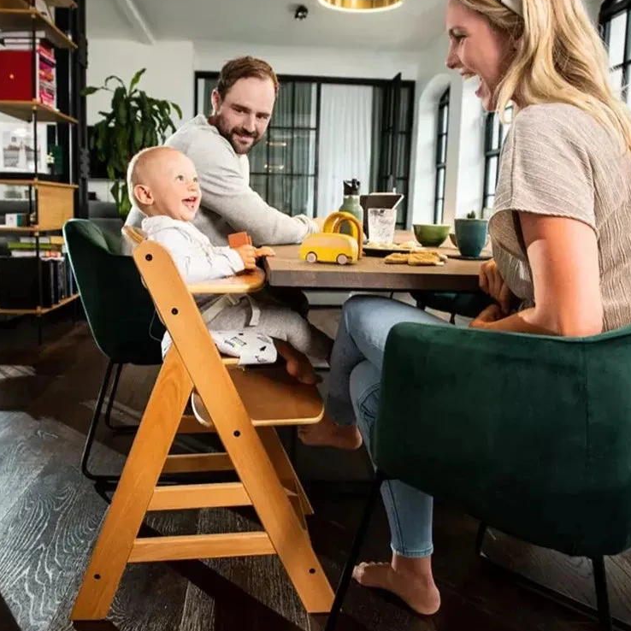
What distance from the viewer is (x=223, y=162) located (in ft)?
5.82

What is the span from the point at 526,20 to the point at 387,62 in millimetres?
7906

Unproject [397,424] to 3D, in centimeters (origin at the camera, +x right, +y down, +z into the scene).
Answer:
(13, 17, 103)

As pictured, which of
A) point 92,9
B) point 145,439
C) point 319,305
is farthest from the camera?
point 92,9

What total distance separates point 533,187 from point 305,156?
789cm

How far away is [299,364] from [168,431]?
1.08 feet

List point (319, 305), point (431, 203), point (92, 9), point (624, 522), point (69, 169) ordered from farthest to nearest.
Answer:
point (431, 203)
point (92, 9)
point (319, 305)
point (69, 169)
point (624, 522)

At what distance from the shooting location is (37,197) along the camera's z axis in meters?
3.98

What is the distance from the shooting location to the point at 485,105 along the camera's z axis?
127cm

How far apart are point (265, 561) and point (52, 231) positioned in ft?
12.4

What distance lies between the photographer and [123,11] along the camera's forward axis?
679 cm

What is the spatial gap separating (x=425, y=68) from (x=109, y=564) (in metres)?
7.86

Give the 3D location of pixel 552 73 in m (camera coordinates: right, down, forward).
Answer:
(0.38, -0.38, 1.07)

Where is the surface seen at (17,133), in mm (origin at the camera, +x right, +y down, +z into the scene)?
(-1932, -1178, 4345)

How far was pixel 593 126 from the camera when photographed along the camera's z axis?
1.01 m

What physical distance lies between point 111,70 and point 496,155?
464 cm

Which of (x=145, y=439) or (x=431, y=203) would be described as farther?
(x=431, y=203)

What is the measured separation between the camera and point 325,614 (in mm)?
1415

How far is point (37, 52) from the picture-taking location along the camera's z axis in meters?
3.89

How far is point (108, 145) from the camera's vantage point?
247 inches

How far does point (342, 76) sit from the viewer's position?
8496 mm

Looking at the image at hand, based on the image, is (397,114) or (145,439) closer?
(145,439)

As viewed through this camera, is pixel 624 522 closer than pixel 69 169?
Yes
